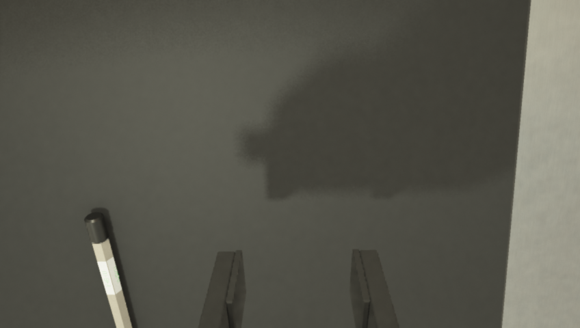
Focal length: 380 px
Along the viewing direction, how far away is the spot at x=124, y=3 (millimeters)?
152 mm
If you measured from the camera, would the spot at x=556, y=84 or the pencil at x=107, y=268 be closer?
the pencil at x=107, y=268
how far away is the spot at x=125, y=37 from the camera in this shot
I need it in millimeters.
158 mm
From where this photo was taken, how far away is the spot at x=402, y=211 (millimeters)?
196 mm
